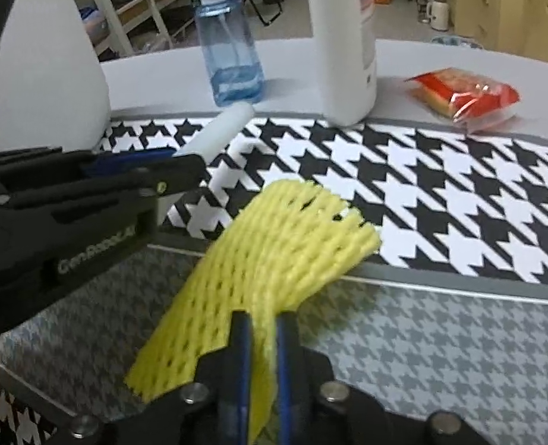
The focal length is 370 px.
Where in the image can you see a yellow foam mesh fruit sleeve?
(262, 251)

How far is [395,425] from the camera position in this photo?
2.58 inches

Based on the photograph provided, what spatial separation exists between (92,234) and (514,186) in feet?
0.733

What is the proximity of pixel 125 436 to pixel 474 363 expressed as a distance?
0.444 ft

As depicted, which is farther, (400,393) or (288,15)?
(288,15)

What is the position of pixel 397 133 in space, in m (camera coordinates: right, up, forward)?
(0.085, 0.061, 0.236)

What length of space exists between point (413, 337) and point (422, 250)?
0.048 m

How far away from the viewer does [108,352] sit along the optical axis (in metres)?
0.161

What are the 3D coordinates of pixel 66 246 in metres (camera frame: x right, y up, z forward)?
(-0.056, -0.006, 0.087)

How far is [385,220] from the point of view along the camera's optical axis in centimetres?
18.8

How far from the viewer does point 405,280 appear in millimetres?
163

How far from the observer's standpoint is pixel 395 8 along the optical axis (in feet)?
8.229

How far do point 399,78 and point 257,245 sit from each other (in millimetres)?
228

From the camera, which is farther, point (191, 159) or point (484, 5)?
point (484, 5)

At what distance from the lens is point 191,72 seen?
35.6cm

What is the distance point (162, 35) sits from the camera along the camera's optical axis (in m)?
1.895

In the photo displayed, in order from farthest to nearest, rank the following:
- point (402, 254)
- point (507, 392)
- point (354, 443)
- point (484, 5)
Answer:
point (484, 5)
point (402, 254)
point (507, 392)
point (354, 443)

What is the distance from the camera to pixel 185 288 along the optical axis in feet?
0.504
